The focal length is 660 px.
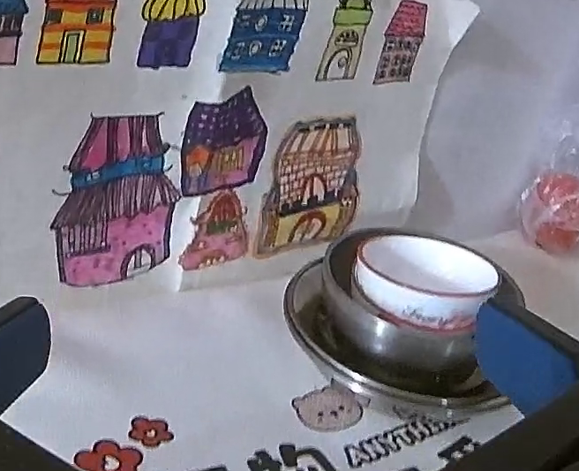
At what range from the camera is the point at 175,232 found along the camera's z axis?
42.2cm

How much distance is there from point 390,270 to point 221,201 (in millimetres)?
117

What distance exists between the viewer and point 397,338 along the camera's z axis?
1.171 ft

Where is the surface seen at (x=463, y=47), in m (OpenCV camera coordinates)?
(0.138, -0.144, 0.491)

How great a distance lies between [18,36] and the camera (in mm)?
306

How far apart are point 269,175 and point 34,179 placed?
0.518ft

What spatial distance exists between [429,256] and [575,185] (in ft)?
0.771

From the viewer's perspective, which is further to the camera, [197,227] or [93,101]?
[197,227]

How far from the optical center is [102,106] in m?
0.353

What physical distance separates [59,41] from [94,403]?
0.626 ft

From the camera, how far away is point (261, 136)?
1.396 feet

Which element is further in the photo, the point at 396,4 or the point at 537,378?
the point at 396,4

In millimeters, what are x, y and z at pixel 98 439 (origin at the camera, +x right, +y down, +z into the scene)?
(-93, 104, 309)

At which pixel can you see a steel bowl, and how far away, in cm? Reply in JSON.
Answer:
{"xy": [396, 330], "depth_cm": 35.6}

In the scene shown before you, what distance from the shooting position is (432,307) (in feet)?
1.169

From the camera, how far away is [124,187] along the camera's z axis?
1.269 ft

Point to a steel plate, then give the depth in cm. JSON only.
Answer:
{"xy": [343, 366], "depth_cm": 35.0}

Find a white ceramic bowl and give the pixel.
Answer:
[424,277]

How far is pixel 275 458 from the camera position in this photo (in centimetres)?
32.7

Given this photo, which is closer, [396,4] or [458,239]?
[396,4]
